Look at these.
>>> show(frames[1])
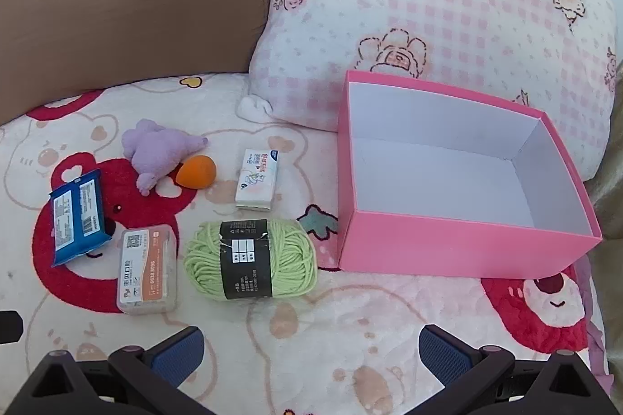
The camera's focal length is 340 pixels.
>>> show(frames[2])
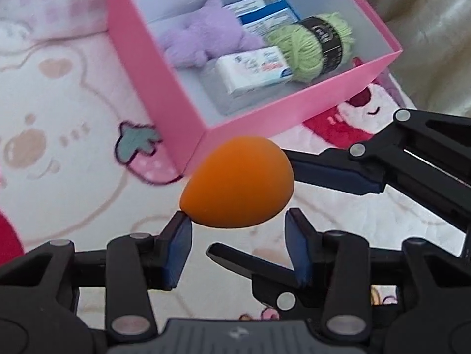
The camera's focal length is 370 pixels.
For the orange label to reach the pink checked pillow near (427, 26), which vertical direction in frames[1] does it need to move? Up
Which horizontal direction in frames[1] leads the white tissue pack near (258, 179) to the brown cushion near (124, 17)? Left
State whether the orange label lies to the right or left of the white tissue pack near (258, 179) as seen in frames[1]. Left
